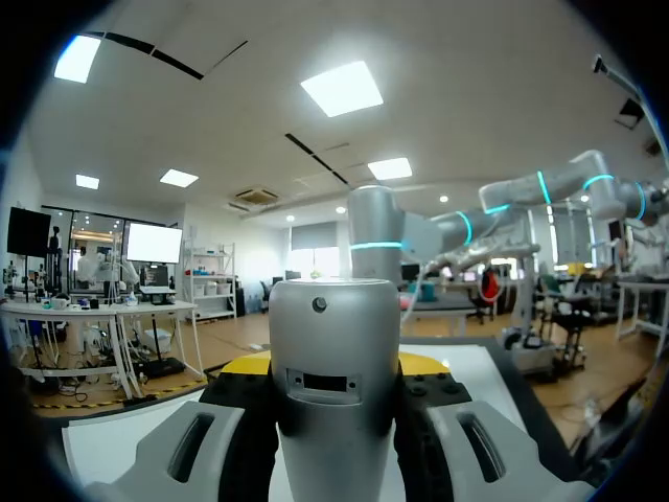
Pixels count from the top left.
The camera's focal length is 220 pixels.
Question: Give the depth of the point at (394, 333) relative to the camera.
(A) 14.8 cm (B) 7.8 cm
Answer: (B) 7.8 cm

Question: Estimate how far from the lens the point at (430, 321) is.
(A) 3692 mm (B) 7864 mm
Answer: (A) 3692 mm

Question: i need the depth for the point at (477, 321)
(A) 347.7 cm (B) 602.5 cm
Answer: (A) 347.7 cm

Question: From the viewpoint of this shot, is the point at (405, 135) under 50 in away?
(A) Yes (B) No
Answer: (B) No

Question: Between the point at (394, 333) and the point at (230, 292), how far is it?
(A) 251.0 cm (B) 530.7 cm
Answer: (B) 530.7 cm

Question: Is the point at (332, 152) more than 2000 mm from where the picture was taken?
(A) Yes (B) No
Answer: (A) Yes

